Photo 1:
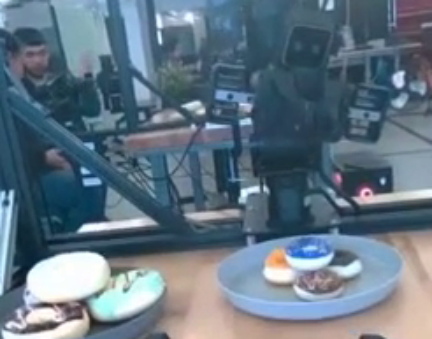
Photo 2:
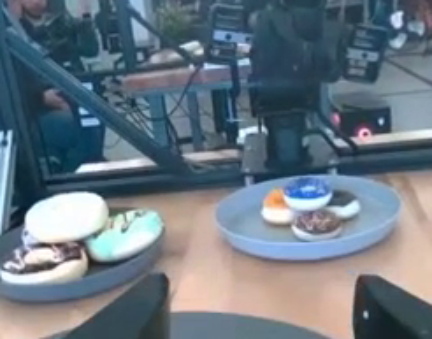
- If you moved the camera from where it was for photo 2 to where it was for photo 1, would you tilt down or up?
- Up.
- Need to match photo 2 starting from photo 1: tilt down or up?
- Down.
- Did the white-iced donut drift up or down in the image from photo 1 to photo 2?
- Up.
